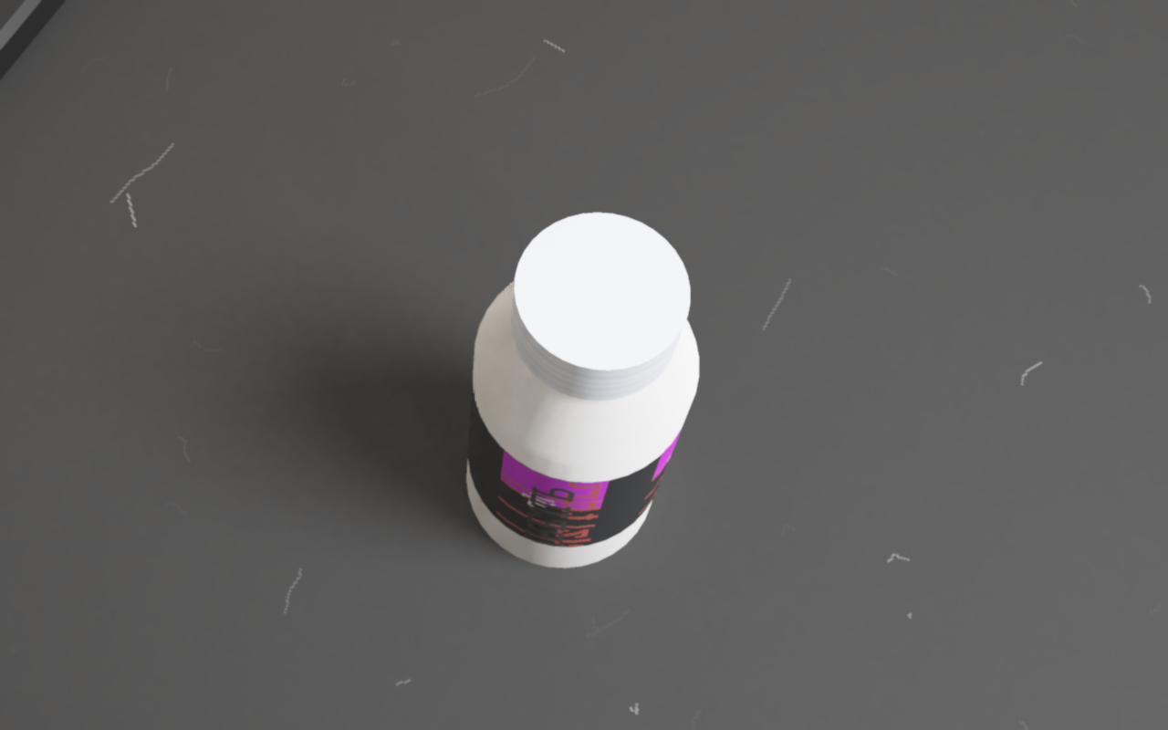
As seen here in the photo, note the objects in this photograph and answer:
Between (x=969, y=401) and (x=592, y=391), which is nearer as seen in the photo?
(x=592, y=391)

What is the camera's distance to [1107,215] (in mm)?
380

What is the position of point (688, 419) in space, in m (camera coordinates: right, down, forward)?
(0.024, 0.013, 0.346)

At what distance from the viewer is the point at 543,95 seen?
37.9 cm

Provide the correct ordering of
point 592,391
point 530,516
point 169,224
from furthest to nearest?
1. point 169,224
2. point 530,516
3. point 592,391

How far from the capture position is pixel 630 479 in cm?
28.3

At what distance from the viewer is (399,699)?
1.027 feet

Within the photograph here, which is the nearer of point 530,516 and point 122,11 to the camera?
point 530,516

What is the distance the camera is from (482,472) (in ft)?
0.995

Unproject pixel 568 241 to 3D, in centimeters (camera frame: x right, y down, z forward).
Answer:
(-0.3, -2.1, 25.7)

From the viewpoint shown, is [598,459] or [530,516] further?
[530,516]

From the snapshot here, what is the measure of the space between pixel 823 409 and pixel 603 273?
112 millimetres

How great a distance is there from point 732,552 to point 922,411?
0.194ft

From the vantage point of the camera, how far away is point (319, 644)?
316 millimetres

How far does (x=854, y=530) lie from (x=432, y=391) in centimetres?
10.1

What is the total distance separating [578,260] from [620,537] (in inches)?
3.36

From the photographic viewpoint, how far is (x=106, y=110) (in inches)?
14.40

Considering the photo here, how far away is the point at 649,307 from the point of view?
0.830 ft

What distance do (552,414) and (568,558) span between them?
0.067m

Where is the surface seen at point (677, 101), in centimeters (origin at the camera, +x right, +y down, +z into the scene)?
(2.4, -6.7, 38.2)

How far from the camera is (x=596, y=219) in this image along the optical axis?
25.9 cm

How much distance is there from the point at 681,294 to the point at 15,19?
7.88 inches

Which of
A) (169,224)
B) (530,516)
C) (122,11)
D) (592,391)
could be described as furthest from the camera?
(122,11)
